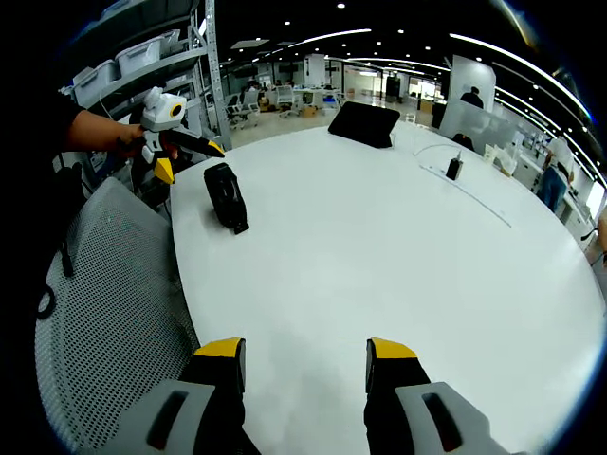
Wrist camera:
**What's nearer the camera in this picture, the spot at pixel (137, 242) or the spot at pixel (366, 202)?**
the spot at pixel (137, 242)

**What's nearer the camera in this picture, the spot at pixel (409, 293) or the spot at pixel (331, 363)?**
the spot at pixel (331, 363)

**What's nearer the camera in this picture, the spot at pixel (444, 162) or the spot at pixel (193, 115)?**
the spot at pixel (444, 162)

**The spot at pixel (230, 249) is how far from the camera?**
approx. 26.0 centimetres

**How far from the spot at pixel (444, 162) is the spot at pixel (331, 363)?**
approx. 58.2 centimetres

